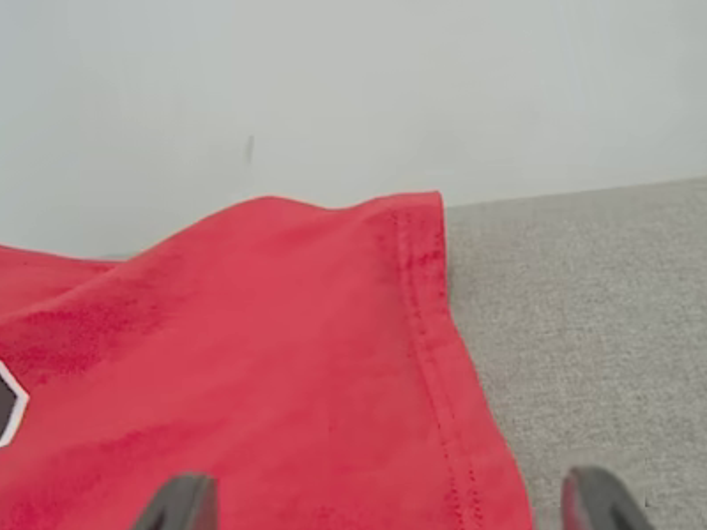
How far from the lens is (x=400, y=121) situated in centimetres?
57.6

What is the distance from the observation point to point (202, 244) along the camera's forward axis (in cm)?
35.8

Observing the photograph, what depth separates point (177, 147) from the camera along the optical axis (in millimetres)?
600

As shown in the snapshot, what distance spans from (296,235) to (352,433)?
123 millimetres

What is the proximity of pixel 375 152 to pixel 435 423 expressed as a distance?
36.6 cm

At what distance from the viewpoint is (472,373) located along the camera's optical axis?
26.1cm

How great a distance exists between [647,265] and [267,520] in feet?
0.601

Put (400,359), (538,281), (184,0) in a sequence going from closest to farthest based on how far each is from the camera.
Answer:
(400,359) → (538,281) → (184,0)

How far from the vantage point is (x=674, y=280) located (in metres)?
0.301

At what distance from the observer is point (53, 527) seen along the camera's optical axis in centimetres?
22.4

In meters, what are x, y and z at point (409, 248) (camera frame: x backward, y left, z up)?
(-0.317, -0.021, 0.005)

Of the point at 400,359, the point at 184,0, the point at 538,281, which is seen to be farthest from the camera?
the point at 184,0

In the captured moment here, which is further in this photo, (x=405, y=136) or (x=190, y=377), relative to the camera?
(x=405, y=136)

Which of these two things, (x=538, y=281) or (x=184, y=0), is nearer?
(x=538, y=281)

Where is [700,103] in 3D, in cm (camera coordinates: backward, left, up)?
(-54.8, -21.4, 9.8)

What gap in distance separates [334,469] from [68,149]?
17.70 inches

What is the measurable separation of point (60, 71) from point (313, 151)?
0.163 metres

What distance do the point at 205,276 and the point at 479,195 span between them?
28.8cm

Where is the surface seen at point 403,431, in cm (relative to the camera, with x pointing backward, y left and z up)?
(-23.2, -1.4, -4.5)

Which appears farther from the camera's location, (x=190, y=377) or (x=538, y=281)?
(x=538, y=281)

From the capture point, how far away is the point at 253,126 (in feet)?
1.937

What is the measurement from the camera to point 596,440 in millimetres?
223

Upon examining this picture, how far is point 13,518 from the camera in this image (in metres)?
0.225
